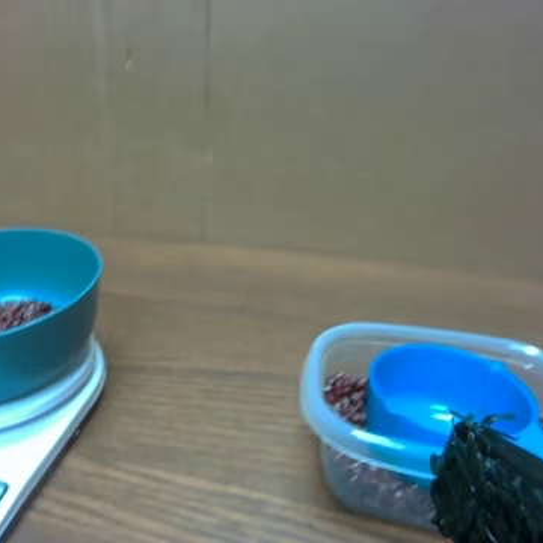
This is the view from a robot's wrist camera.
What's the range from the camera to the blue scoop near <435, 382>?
31.3 cm, roughly.

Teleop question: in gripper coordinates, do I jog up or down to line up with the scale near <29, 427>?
For pointing at the scale near <29, 427>, the required vertical shift in the end effector's frame is down.

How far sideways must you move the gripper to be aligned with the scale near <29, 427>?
Just about 11.7 cm to the left.

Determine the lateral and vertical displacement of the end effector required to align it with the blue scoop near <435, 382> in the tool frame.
It's 14.5 cm to the right and 12.5 cm down in the gripper's frame.

